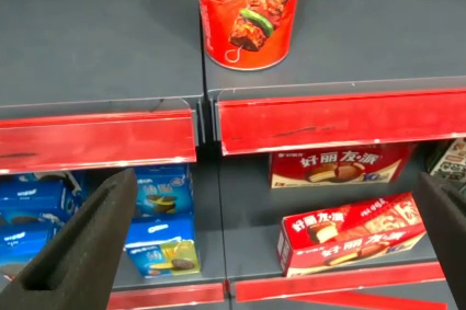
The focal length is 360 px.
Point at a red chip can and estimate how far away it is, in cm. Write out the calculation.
Position in the image: (248, 22)
Endpoints: (204, 33), (291, 33)
Apparent size = 291 - 204 = 87 px
Actual size ≈ 6.2 cm
Depth = focal length · actual size / apparent size = 360 · 6.2 / 87 = 25.7 cm
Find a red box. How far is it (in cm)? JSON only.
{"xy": [333, 237], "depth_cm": 54.1}
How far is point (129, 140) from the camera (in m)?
0.257
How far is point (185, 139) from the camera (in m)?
0.261
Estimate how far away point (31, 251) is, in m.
0.491
